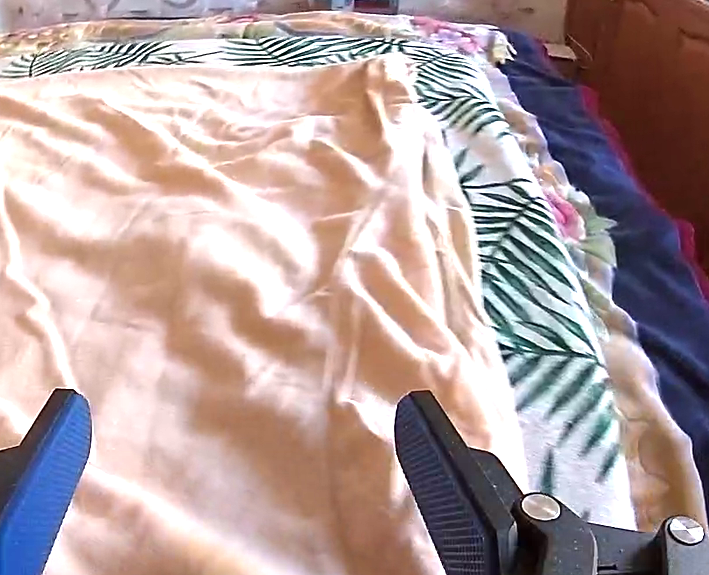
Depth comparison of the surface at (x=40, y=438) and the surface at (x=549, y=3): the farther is the surface at (x=549, y=3).
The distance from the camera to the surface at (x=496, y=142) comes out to twenty-seven centimetres.
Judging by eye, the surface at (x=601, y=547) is eight centimetres from the camera.
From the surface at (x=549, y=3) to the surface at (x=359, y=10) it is seventy-four centimetres.
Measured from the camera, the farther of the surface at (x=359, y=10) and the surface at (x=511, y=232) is the surface at (x=359, y=10).
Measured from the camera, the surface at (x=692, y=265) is sixty-six centimetres away.
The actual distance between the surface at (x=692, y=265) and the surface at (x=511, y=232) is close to sixty centimetres.
